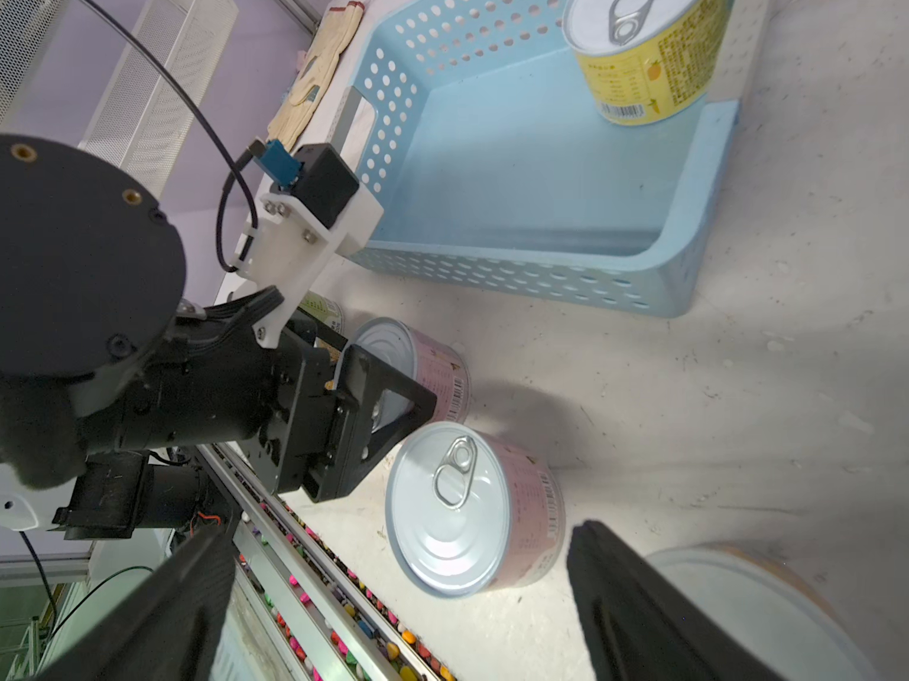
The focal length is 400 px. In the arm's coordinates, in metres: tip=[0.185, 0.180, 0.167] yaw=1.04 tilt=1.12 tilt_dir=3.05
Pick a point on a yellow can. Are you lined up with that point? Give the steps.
Yellow can: pixel (645, 22)
Where the gripper would land if lowered straight down: (609, 547)
Error right in the picture ≈ 0.089 m
Error up in the picture ≈ 0.219 m
Picture right, in the arm's axes = (cos(yaw), sin(yaw)) = (cos(1.04), sin(1.04)) = (0.506, 0.862)
Picture up, in the arm's axes = (-sin(yaw), cos(yaw)) = (-0.862, 0.506)
Move = error right × picture right + error up × picture up = 0.089 × (0.506, 0.862) + 0.219 × (-0.862, 0.506) = (-0.144, 0.188) m
Goal = tip + move = (0.185, 0.180) + (-0.144, 0.188) = (0.041, 0.368) m
Length of the move = √((-0.144)² + 0.188²) = 0.237 m
Lined up (within 0.02 m)? 0.237 ≥ 0.02, so no
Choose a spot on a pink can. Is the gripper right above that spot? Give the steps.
Pink can: pixel (475, 507)
Where the gripper would land if lowered straight down: (609, 547)
Error right in the picture ≈ -0.038 m
Error up in the picture ≈ 0.015 m
Picture right, in the arm's axes = (cos(yaw), sin(yaw)) = (cos(1.04), sin(1.04)) = (0.506, 0.862)
Picture up, in the arm's axes = (-sin(yaw), cos(yaw)) = (-0.862, 0.506)
Move = error right × picture right + error up × picture up = -0.038 × (0.506, 0.862) + 0.015 × (-0.862, 0.506) = (-0.032, -0.025) m
Goal = tip + move = (0.185, 0.180) + (-0.032, -0.025) = (0.153, 0.155) m
Length of the move = √((-0.032)² + (-0.025)²) = 0.041 m
Lined up (within 0.02 m)? 0.041 ≥ 0.02, so no
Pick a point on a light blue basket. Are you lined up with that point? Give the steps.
Light blue basket: pixel (534, 199)
Where the gripper would land if lowered straight down: (609, 547)
Error right in the picture ≈ 0.000 m
Error up in the picture ≈ 0.206 m
Picture right, in the arm's axes = (cos(yaw), sin(yaw)) = (cos(1.04), sin(1.04)) = (0.506, 0.862)
Picture up, in the arm's axes = (-sin(yaw), cos(yaw)) = (-0.862, 0.506)
Move = error right × picture right + error up × picture up = 0.000 × (0.506, 0.862) + 0.206 × (-0.862, 0.506) = (-0.178, 0.104) m
Goal = tip + move = (0.185, 0.180) + (-0.178, 0.104) = (0.007, 0.284) m
Length of the move = √((-0.178)² + 0.104²) = 0.206 m
Lined up (within 0.02 m)? 0.206 ≥ 0.02, so no
